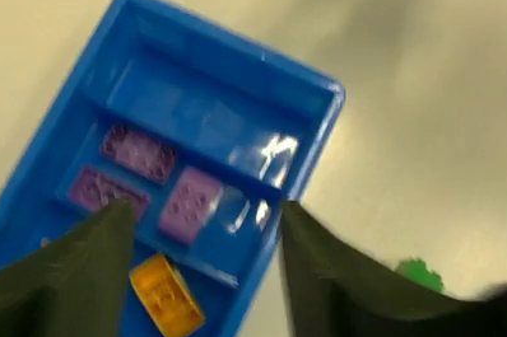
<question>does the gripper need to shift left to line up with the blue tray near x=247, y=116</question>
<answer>no</answer>
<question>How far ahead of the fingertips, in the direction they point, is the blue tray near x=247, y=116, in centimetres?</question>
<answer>about 23.4 cm</answer>
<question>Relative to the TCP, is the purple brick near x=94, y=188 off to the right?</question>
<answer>no</answer>
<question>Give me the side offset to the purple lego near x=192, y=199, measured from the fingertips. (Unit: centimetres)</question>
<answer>left 1.8 cm</answer>
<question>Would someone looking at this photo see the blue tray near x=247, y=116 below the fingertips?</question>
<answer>no</answer>
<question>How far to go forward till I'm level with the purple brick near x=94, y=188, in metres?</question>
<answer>about 0.166 m</answer>
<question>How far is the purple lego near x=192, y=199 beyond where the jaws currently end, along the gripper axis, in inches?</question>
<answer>about 5.8 in</answer>
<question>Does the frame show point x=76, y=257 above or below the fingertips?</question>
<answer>below</answer>
